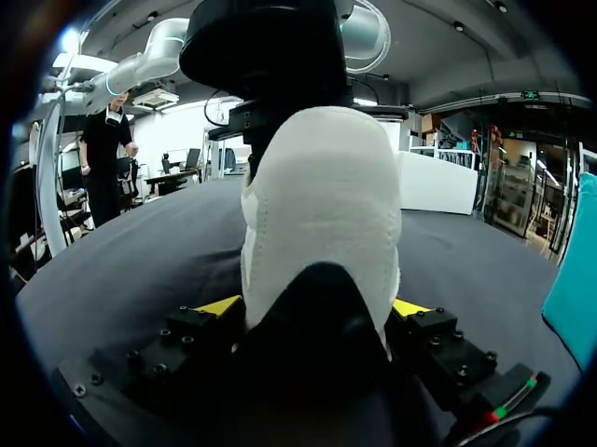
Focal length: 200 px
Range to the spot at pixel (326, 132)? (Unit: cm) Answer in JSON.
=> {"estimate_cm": 7.3}
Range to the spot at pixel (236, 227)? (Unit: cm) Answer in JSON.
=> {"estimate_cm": 27.0}
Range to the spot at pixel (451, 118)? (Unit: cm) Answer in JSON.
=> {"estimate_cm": 234.8}
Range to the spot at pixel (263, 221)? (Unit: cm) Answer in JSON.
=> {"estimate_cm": 7.5}
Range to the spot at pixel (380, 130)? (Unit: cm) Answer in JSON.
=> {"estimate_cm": 7.4}
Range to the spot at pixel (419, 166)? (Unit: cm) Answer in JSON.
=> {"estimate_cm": 40.4}
